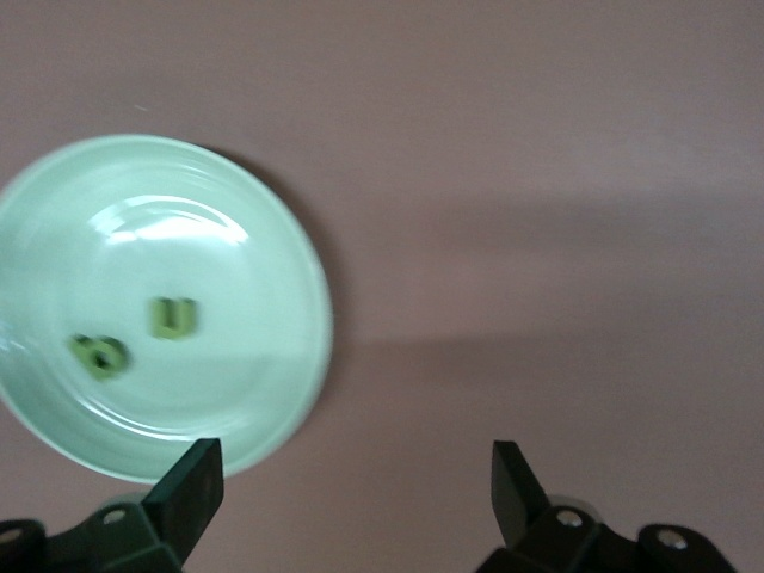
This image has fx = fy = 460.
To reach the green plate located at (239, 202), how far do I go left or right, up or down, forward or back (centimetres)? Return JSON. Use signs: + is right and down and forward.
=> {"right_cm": -7.1, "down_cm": -10.3, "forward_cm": 10.1}
